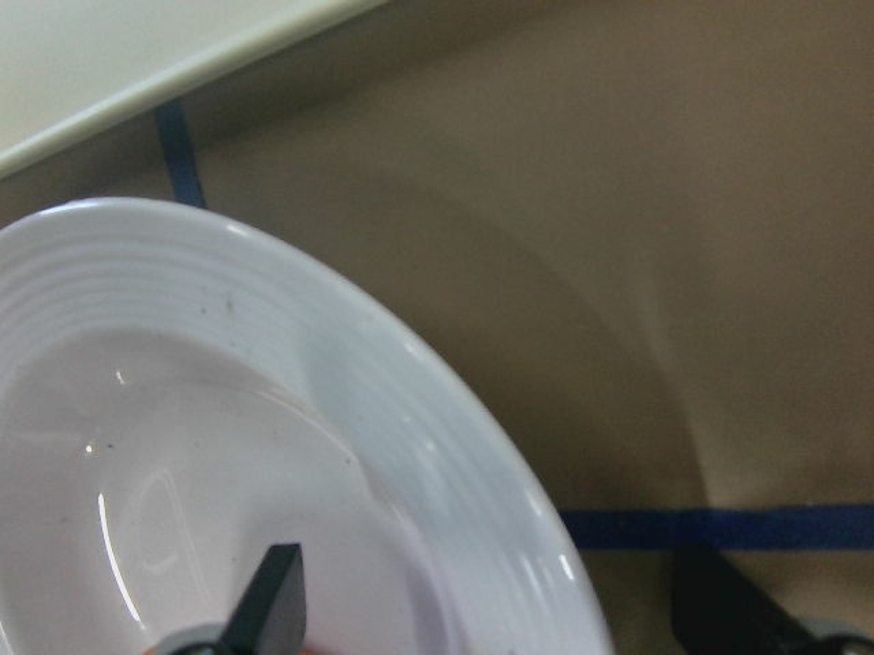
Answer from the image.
Need to align with the white round plate at 410,410: what's my horizontal and vertical correction (millimetres)?
Answer:
17 left, then 48 up
